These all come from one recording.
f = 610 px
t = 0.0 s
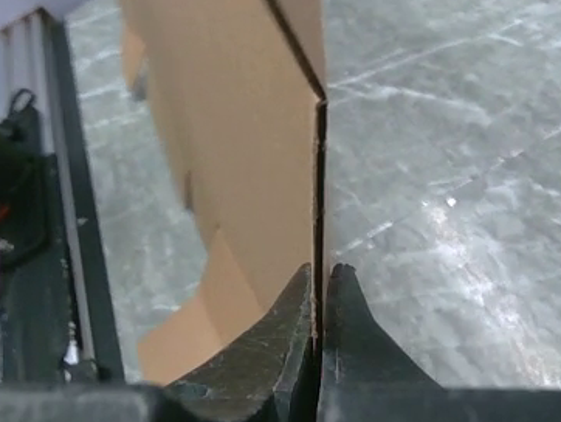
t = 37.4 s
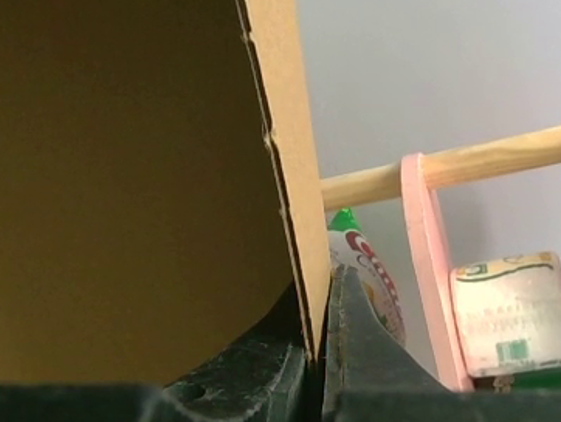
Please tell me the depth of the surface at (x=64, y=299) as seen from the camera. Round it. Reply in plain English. 7 inches, roughly.
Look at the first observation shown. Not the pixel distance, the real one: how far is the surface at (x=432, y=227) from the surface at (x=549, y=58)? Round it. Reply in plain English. Around 6 inches.
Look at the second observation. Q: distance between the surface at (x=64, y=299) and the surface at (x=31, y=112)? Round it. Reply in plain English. The distance is about 2 inches.
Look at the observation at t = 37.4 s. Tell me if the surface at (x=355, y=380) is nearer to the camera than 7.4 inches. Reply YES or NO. YES.
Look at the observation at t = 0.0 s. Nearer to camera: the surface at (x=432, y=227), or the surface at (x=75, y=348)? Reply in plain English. The surface at (x=432, y=227) sits closer.
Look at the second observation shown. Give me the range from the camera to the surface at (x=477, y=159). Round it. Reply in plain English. Close to 19 inches.
